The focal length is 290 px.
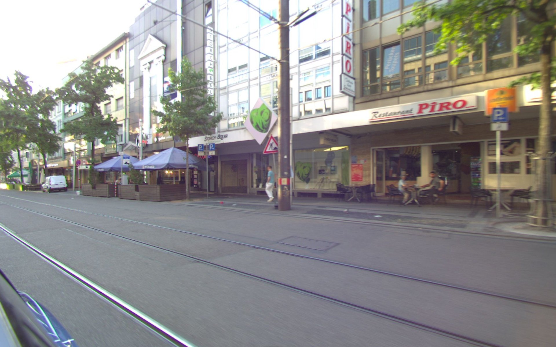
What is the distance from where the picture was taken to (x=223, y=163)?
22.1m

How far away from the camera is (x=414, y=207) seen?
11300mm

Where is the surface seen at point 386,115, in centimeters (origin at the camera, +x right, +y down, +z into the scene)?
(425, -209, 1092)

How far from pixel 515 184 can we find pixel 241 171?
56.9ft

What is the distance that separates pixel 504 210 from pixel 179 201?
15.3 meters

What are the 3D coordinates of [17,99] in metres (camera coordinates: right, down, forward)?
(-30.61, -8.53, 34.49)

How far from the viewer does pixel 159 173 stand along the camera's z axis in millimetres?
27757

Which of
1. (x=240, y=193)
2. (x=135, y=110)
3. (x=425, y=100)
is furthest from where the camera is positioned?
(x=135, y=110)

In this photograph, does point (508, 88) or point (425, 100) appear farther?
point (425, 100)

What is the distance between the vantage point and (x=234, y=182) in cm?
2294

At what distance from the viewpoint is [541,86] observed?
24.0 ft

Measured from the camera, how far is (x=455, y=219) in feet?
28.1

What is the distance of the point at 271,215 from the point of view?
10971 millimetres

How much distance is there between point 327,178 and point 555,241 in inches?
432

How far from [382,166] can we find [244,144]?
8.84 metres

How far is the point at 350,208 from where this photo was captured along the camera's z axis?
38.6 ft

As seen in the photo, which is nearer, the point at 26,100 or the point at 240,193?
the point at 240,193

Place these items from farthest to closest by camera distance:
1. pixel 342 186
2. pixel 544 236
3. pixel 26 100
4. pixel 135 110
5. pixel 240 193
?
pixel 26 100
pixel 135 110
pixel 240 193
pixel 342 186
pixel 544 236

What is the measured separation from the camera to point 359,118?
38.3 feet

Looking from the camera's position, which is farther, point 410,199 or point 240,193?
point 240,193

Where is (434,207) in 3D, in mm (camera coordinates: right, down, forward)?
(6147, 1302, 11032)

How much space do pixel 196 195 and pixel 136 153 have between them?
7493 mm

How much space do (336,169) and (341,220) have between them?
7767 millimetres
